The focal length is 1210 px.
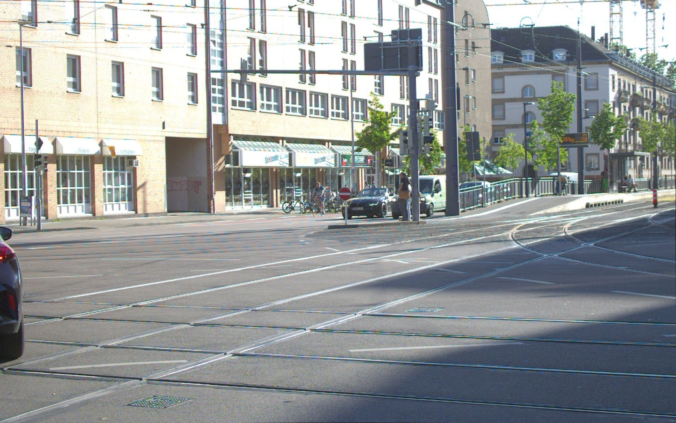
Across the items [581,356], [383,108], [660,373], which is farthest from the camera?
[383,108]

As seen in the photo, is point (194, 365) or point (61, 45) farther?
point (61, 45)

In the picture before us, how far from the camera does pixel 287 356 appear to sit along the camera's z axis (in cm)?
979

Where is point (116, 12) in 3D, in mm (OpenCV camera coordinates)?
(-10969, -9662, 60316)

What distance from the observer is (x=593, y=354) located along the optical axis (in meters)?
9.79

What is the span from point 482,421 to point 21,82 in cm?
4912

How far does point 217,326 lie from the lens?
454 inches

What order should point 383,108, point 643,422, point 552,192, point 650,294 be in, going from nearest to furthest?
point 643,422
point 650,294
point 552,192
point 383,108

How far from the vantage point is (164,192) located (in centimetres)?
6460

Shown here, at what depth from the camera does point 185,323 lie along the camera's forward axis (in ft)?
39.1

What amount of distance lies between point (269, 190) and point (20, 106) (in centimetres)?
2719

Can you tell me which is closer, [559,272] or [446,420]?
[446,420]

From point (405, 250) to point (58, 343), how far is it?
12576mm

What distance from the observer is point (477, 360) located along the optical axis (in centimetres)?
947

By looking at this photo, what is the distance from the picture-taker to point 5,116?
52344mm

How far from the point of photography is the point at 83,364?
31.4 ft

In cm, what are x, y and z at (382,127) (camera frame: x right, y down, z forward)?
(304, -523, 7914)

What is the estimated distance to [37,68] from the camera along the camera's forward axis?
54739 mm

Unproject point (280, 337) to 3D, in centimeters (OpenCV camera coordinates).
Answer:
(-50, 116, 1085)

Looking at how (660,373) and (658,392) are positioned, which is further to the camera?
(660,373)

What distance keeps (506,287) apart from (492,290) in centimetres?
45

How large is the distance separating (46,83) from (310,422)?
50.1 metres

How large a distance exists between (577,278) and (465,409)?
31.0 ft
